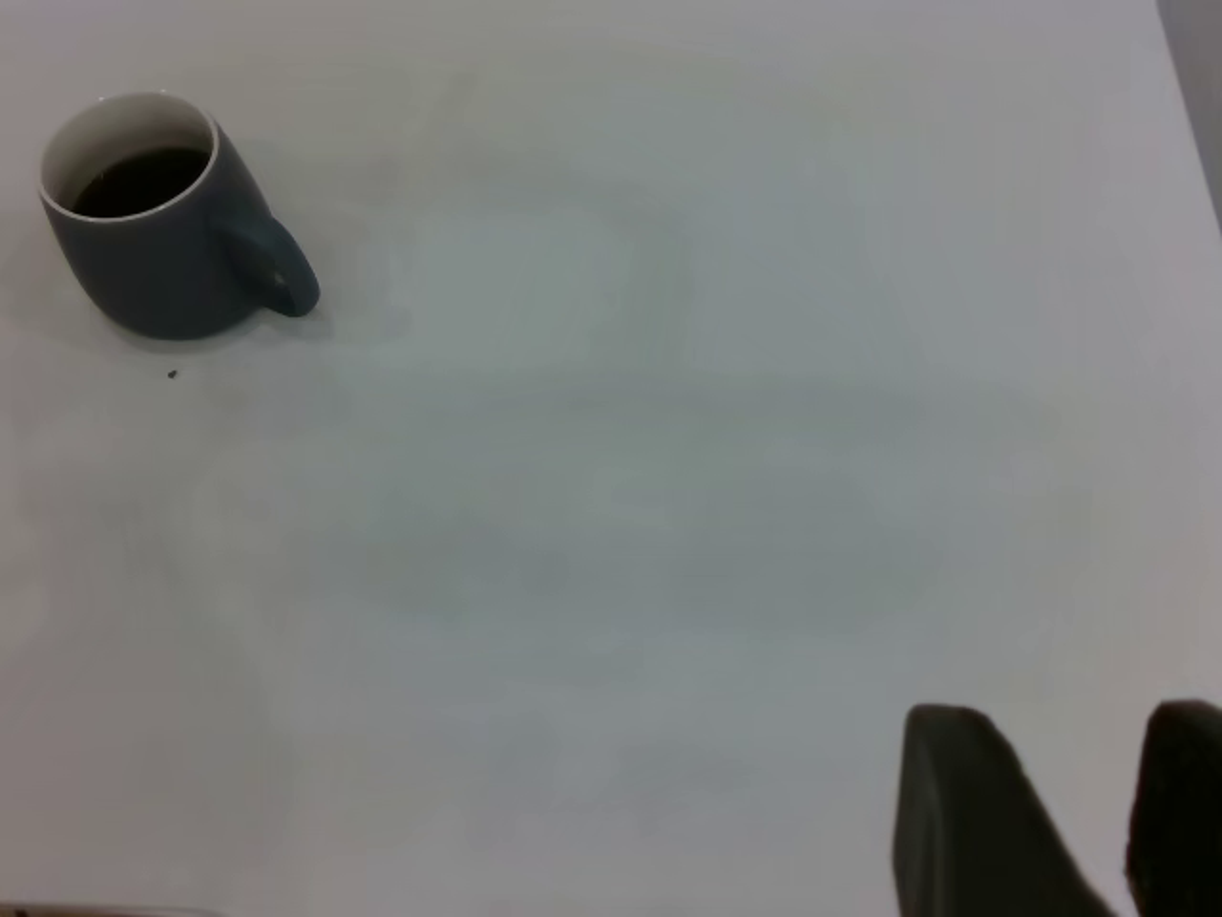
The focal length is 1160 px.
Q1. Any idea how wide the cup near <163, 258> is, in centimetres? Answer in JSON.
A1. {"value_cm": 9.6}

